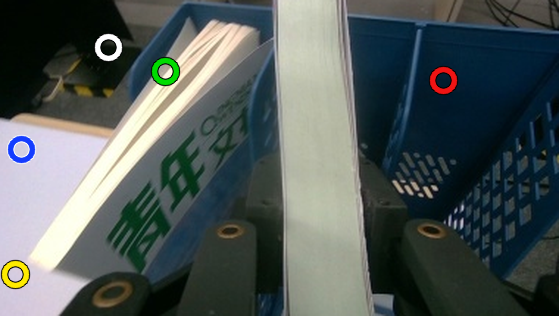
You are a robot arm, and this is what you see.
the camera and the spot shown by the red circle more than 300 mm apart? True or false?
False.
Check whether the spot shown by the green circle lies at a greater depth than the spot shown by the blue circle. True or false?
False.
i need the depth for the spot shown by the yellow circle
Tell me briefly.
The depth is 428 mm.
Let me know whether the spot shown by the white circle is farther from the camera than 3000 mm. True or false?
False.
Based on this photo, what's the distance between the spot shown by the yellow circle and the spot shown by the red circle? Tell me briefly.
roughly 553 mm
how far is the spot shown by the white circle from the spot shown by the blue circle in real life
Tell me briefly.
Looks like 1361 mm.
